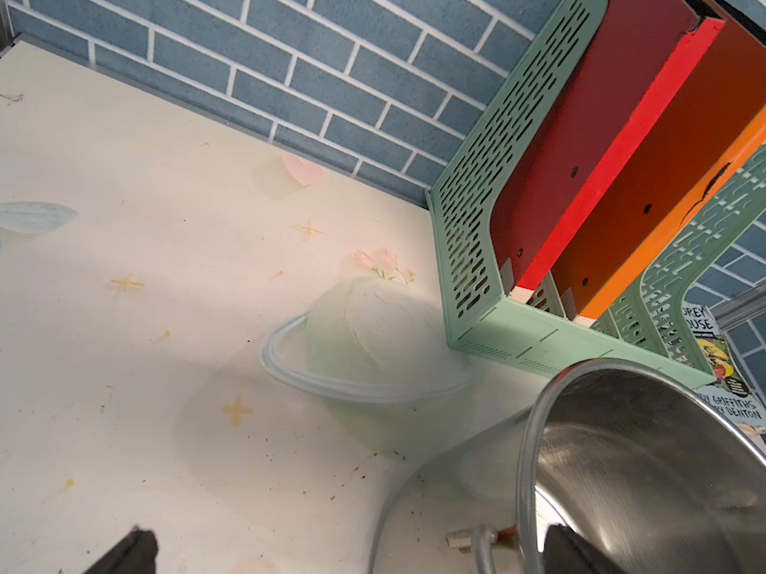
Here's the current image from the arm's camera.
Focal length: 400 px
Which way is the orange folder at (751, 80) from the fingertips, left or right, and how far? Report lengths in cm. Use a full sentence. The side-to-side move that centers the gripper on the orange folder at (751, 80) is 27.3 centimeters to the right.
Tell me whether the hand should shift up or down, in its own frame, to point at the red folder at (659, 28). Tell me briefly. Move the gripper up.
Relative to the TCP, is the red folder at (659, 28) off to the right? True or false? True.
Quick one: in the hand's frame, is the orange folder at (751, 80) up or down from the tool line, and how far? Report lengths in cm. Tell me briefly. You'd move 9.4 centimeters up.
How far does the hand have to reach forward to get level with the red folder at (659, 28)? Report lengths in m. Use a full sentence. The remaining forward travel before the fingers are even with the red folder at (659, 28) is 0.254 meters.
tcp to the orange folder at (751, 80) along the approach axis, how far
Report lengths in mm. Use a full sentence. In the pointing direction, the distance still to close between the jaws and the orange folder at (751, 80) is 247 millimeters.
